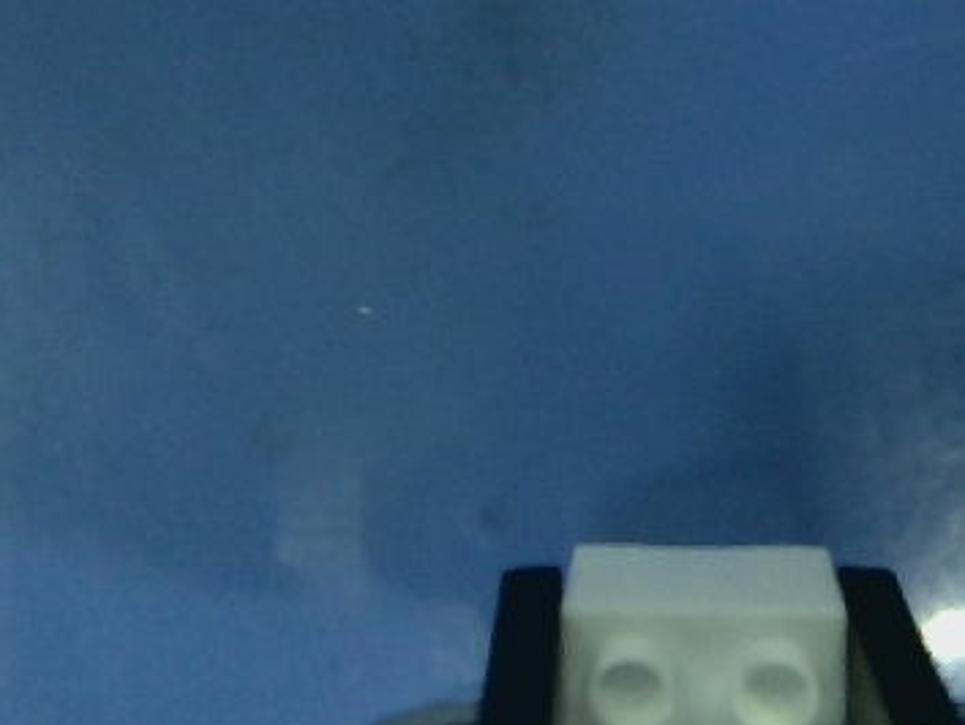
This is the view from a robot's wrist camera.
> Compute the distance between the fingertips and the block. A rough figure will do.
13 millimeters from the fingertips.
